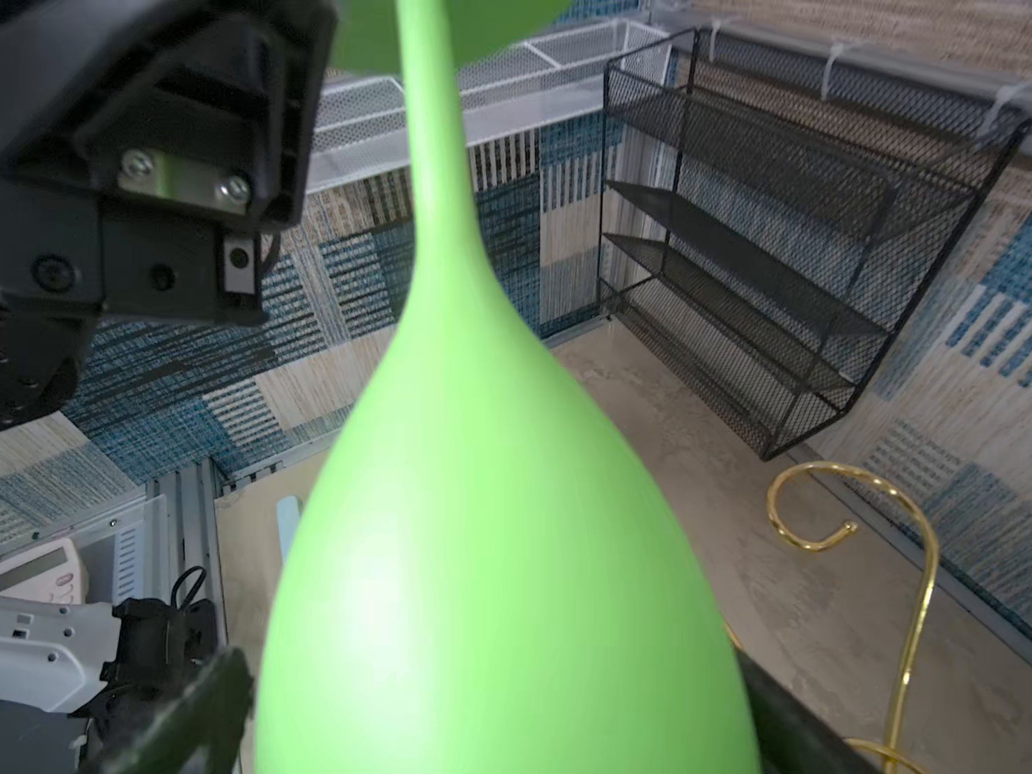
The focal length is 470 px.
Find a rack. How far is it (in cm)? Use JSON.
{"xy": [817, 273], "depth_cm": 53.7}
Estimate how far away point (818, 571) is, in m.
0.517
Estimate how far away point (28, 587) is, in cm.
57.4
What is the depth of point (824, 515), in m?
0.557
